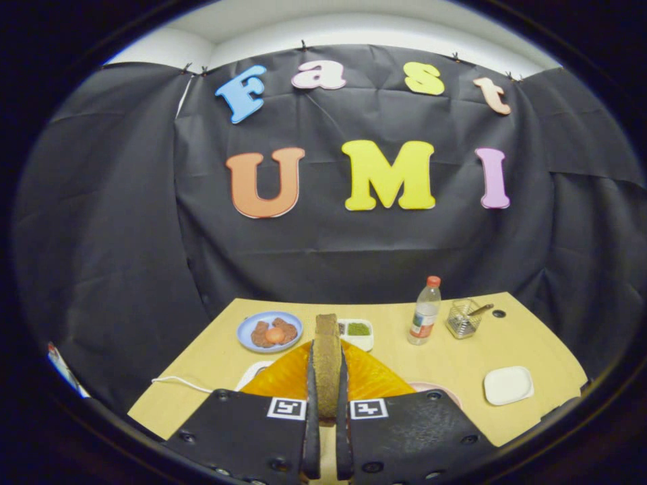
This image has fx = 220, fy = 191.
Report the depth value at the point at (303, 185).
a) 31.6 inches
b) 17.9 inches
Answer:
a)
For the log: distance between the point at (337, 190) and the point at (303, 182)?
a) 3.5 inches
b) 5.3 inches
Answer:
b)
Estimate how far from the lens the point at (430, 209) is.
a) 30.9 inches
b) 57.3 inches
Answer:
a)
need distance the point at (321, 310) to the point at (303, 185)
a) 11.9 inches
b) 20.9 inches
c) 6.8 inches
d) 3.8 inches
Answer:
b)
